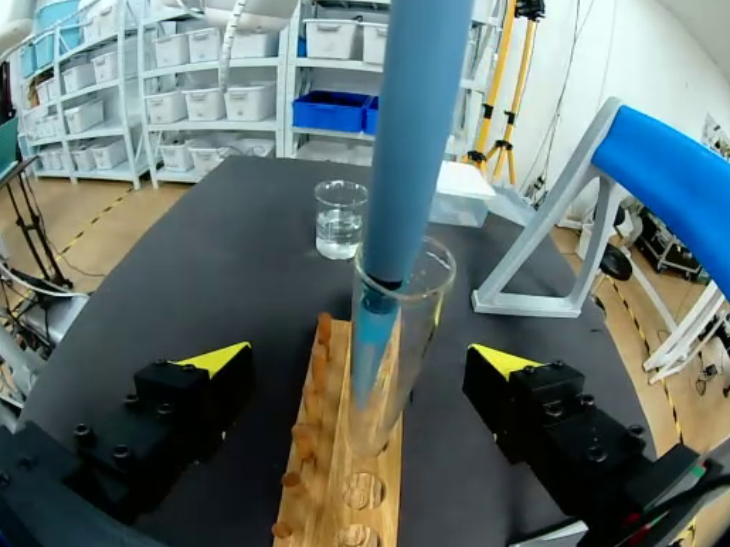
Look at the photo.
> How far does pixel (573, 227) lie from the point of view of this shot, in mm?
2229mm
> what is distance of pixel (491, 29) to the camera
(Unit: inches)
48.6in
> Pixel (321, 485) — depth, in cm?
17.3cm
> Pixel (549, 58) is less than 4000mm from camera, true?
yep
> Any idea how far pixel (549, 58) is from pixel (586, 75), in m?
0.403m
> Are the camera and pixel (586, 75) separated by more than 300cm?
nope
